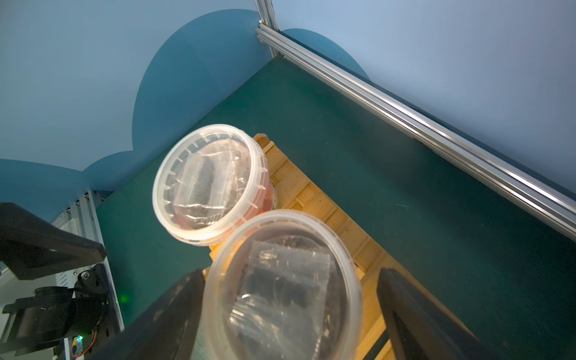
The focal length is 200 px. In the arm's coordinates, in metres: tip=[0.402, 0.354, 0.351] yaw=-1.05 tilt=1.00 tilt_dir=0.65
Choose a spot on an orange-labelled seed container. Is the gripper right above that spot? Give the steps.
Orange-labelled seed container: pixel (284, 287)
Spot straight below the gripper: (290, 283)
Error right in the picture: about -0.001 m
Error up in the picture: about -0.002 m
Picture right, in the arm's axes = (cos(yaw), sin(yaw)) = (cos(-1.05), sin(-1.05)) = (0.498, -0.867)
Picture up, in the arm's axes = (-sin(yaw), cos(yaw)) = (0.867, 0.498)
Move = error right * picture right + error up * picture up = -0.001 * (0.498, -0.867) + (-0.002) * (0.867, 0.498) = (-0.002, 0.000) m
Goal = tip + move = (0.402, 0.354) + (-0.002, 0.000) = (0.400, 0.354) m
Distance to move = sqrt((-0.002)^2 + 0.000^2) = 0.002 m
Lined up (within 0.02 m)? 0.002 < 0.02, so yes
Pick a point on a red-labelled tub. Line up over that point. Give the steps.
Red-labelled tub: pixel (212, 184)
Spot straight below the gripper: (290, 283)
Error right in the picture: about -0.044 m
Error up in the picture: about 0.047 m
Picture right, in the arm's axes = (cos(yaw), sin(yaw)) = (cos(-1.05), sin(-1.05)) = (0.498, -0.867)
Picture up, in the arm's axes = (-sin(yaw), cos(yaw)) = (0.867, 0.498)
Move = error right * picture right + error up * picture up = -0.044 * (0.498, -0.867) + 0.047 * (0.867, 0.498) = (0.019, 0.062) m
Goal = tip + move = (0.402, 0.354) + (0.019, 0.062) = (0.421, 0.416) m
Distance to move = sqrt(0.019^2 + 0.062^2) = 0.065 m
Lined up before the move (within 0.02 m)? 0.065 >= 0.02, so no
